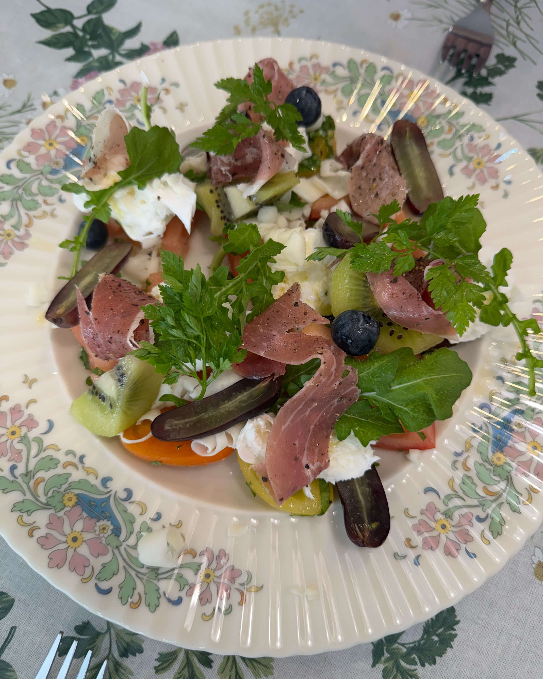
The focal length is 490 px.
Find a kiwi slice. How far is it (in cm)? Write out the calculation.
Position in the image: (364, 301)
Endpoints: (333, 274), (420, 352)
Size in pixels = √((420 − 333)² + (352 − 274)²) = 117 px
Actual size ≈ 4.8 cm
Depth = focal length × actual size / size in pixels = 490 × 4.8 / 117 = 20.1 cm
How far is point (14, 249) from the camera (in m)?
0.218
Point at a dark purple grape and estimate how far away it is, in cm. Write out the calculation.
Position in the image: (217, 411)
Endpoints: (152, 434), (280, 386)
Size in pixels = √((280 − 152)² + (434 − 386)²) = 137 px
Actual size ≈ 5.2 cm
Depth = focal length × actual size / size in pixels = 490 × 5.2 / 137 = 18.6 cm
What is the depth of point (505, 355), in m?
0.215
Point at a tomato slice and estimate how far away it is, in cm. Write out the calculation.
Position in the image: (166, 448)
Endpoints: (122, 437), (223, 459)
Size in pixels = √((223 − 122)² + (459 − 437)²) = 103 px
Actual size ≈ 4.1 cm
Depth = focal length × actual size / size in pixels = 490 × 4.1 / 103 = 19.5 cm
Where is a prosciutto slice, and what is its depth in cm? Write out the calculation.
Position in the image: (306, 405)
Endpoints: (298, 283), (302, 487)
Size in pixels = √((302 − 298)² + (487 − 283)²) = 204 px
Actual size ≈ 7.6 cm
Depth = focal length × actual size / size in pixels = 490 × 7.6 / 204 = 18.3 cm
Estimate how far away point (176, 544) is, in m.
0.178
